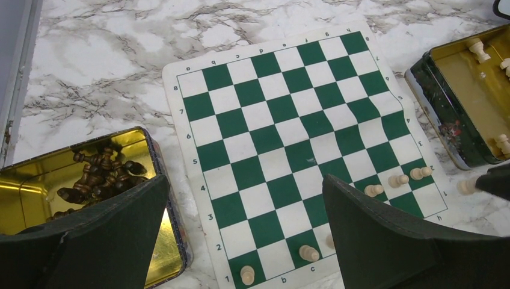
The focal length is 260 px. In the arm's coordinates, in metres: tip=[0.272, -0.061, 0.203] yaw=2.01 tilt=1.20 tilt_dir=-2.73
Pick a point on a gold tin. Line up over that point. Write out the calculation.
Gold tin: pixel (32, 179)
Where the gripper would land: (240, 210)
Error right in the picture ≈ -0.249 m
Error up in the picture ≈ 0.035 m
Picture right, in the arm's axes = (cos(yaw), sin(yaw)) = (cos(2.01), sin(2.01)) = (-0.425, 0.905)
Picture up, in the arm's axes = (-sin(yaw), cos(yaw)) = (-0.905, -0.425)
Move = error right · picture right + error up · picture up = -0.249 · (-0.425, 0.905) + 0.035 · (-0.905, -0.425) = (0.074, -0.240) m
Goal = tip + move = (0.272, -0.061) + (0.074, -0.240) = (0.346, -0.301) m
Distance to move = √(0.074² + (-0.240)²) = 0.251 m
Lined up already (within 0.02 m)? 0.251 ≥ 0.02, so no
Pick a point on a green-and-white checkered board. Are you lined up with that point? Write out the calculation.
Green-and-white checkered board: pixel (293, 112)
Where the gripper would land: (240, 210)
Error right in the picture ≈ 0.073 m
Error up in the picture ≈ 0.134 m
Picture right, in the arm's axes = (cos(yaw), sin(yaw)) = (cos(2.01), sin(2.01)) = (-0.425, 0.905)
Picture up, in the arm's axes = (-sin(yaw), cos(yaw)) = (-0.905, -0.425)
Move = error right · picture right + error up · picture up = 0.073 · (-0.425, 0.905) + 0.134 · (-0.905, -0.425) = (-0.152, 0.009) m
Goal = tip + move = (0.272, -0.061) + (-0.152, 0.009) = (0.120, -0.052) m
Distance to move = √((-0.152)² + 0.009²) = 0.152 m
Lined up (within 0.02 m)? 0.152 ≥ 0.02, so no
